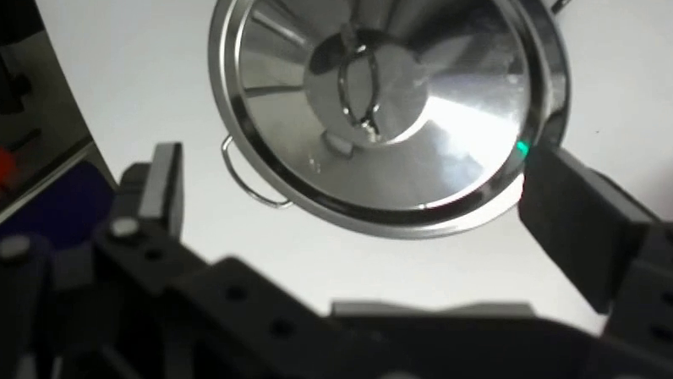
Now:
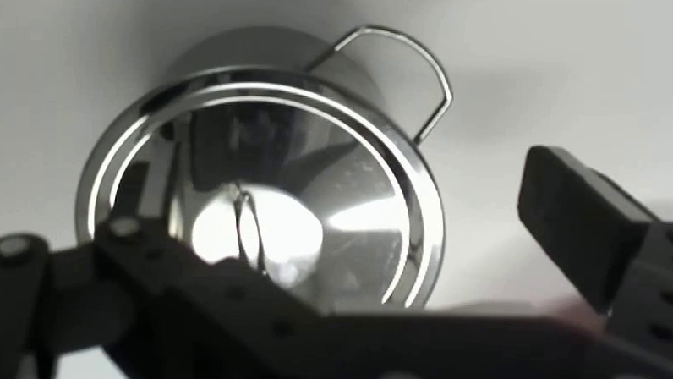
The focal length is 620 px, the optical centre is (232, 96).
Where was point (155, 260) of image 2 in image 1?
on the gripper
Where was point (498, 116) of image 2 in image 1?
out of view
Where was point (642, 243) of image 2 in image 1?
on the gripper
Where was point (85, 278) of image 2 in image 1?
on the gripper
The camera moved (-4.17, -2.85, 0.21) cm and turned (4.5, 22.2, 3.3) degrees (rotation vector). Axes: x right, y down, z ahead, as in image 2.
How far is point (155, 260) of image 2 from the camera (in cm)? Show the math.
Match in image 1: it moves with the camera, so can't triangulate
Estimated depth ≈ 10.7 cm
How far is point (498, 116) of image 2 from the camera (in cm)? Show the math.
Match in image 1: out of view, so can't triangulate
Estimated depth ≈ 22.4 cm
